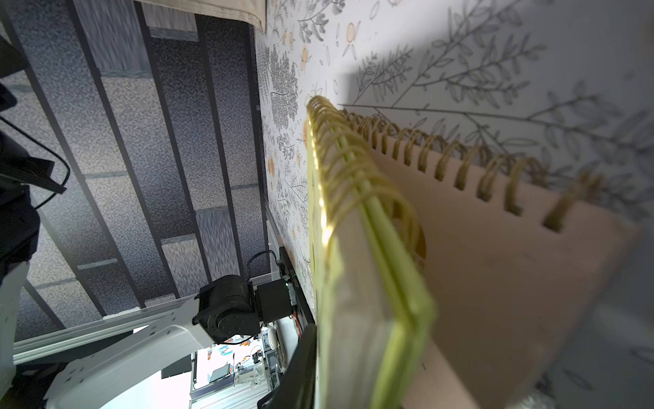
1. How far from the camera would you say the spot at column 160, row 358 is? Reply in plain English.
The picture puts the spot at column 160, row 358 at a depth of 31.7 centimetres.
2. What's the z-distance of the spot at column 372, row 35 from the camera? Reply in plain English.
The spot at column 372, row 35 sits 12.3 centimetres from the camera.
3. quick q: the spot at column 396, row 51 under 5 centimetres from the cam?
No.
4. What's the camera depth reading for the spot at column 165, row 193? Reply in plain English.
Measured from the camera, the spot at column 165, row 193 is 54.0 centimetres away.
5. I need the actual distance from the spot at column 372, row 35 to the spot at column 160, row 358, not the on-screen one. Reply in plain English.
distance from the spot at column 372, row 35 to the spot at column 160, row 358 is roughly 43.0 centimetres
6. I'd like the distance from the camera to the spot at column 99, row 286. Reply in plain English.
From the lens, the spot at column 99, row 286 is about 57.1 centimetres away.
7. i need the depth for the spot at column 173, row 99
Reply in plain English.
From the lens, the spot at column 173, row 99 is about 47.1 centimetres away.
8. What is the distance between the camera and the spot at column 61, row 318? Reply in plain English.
The spot at column 61, row 318 lies at roughly 56.8 centimetres from the camera.
